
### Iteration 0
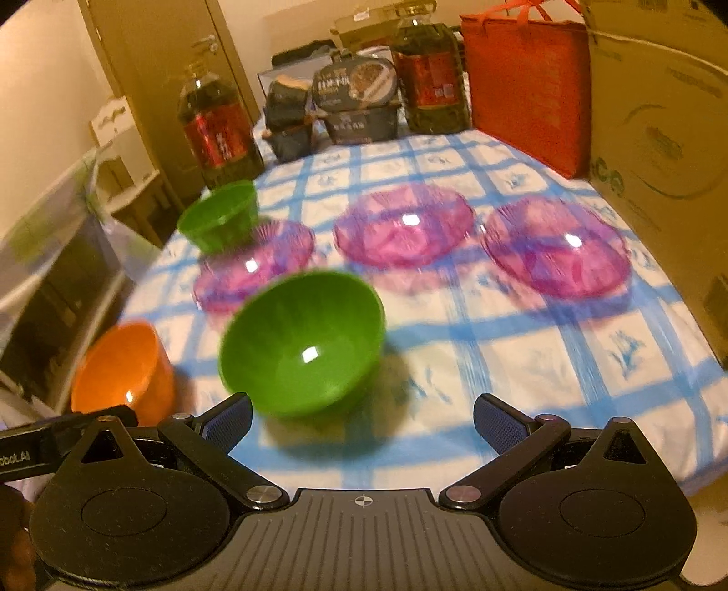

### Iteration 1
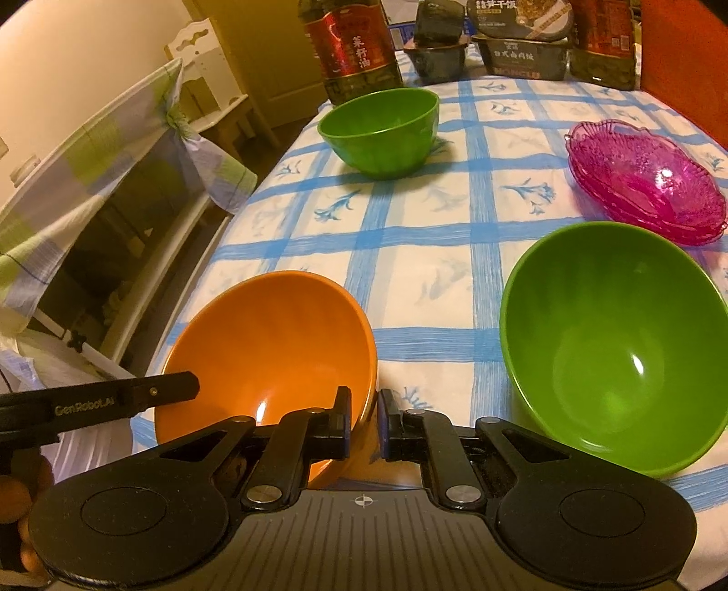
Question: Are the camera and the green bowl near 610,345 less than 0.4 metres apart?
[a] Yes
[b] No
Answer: a

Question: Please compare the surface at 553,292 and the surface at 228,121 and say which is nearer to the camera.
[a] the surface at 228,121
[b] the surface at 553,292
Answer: b

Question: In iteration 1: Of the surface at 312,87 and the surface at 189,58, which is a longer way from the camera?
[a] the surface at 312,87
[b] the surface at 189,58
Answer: a

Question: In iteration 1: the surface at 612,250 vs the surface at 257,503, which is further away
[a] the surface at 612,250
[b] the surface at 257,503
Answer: a

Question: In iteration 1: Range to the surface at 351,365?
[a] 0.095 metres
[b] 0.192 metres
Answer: b

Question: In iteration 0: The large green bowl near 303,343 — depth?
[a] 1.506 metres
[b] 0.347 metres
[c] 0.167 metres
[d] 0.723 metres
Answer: b

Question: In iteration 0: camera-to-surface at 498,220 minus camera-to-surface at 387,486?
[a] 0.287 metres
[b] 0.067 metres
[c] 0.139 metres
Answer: c

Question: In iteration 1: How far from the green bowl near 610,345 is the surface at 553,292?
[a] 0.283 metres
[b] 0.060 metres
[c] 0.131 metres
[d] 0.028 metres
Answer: b

